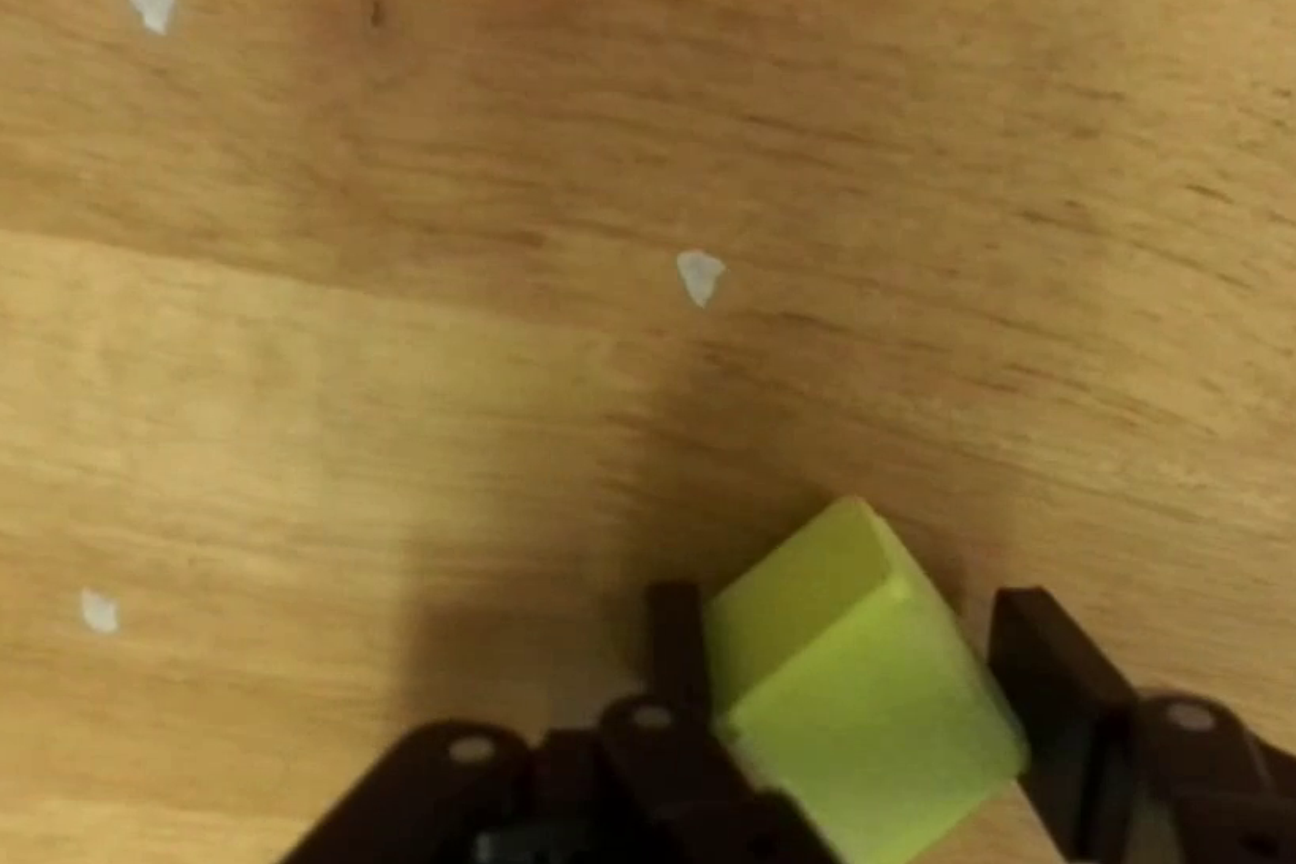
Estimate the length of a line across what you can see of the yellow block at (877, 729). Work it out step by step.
Actual span ≈ 4.4 cm
Edges: (754, 564), (951, 829)
Span in the image = sqrt((951 - 754)^2 + (829 - 564)^2) = 330 px
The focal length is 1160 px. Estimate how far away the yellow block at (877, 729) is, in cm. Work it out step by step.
Depth = focal length * actual span / span in the image = 1160 * 4.4 / 330 = 15.5 cm
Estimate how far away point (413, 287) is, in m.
0.150
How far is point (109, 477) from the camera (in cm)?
15.2
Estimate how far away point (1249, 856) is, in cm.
9.5
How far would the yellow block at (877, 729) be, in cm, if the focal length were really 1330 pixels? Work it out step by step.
Depth = focal length * actual span / span in the image = 1330 * 4.4 / 330 = 17.7 cm
